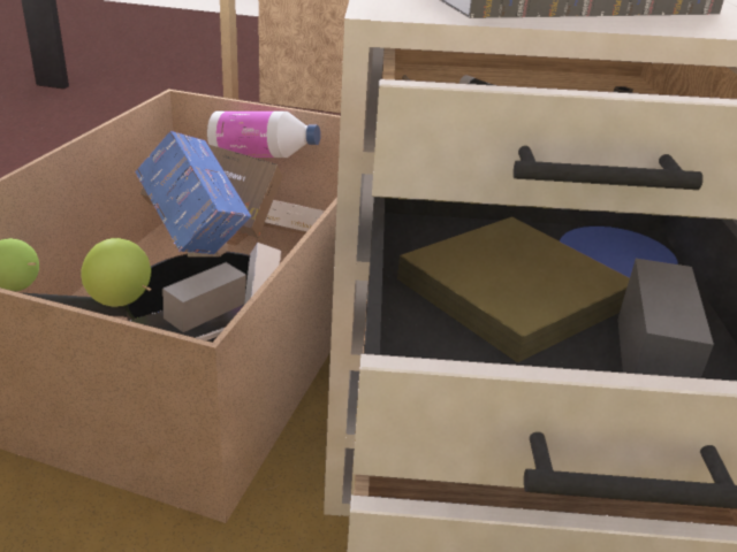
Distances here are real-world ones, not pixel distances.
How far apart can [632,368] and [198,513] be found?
1.554 ft

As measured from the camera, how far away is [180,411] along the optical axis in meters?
0.67

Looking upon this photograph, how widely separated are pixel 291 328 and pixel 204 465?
180 mm

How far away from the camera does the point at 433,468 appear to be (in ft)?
1.29

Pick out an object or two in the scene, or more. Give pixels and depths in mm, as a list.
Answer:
- box [515,285]: 531 mm
- block [663,322]: 449 mm

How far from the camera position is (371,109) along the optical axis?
63.1cm

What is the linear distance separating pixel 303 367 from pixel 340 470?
18.7 cm

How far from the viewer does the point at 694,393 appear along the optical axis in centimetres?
36.2

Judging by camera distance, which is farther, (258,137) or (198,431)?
(258,137)

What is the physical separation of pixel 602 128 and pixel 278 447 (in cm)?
53.1

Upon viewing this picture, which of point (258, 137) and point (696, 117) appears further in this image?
point (258, 137)

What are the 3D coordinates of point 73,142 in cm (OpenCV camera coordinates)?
(-40.4, -18.4, 99.0)

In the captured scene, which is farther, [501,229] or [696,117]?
[501,229]

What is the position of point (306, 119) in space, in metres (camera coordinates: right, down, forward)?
(-0.097, -0.246, 1.150)

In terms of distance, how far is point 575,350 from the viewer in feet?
1.66

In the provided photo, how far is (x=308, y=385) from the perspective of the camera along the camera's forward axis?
36.10 inches

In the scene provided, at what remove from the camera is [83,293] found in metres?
1.06

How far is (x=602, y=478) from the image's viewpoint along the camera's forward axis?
0.35 metres
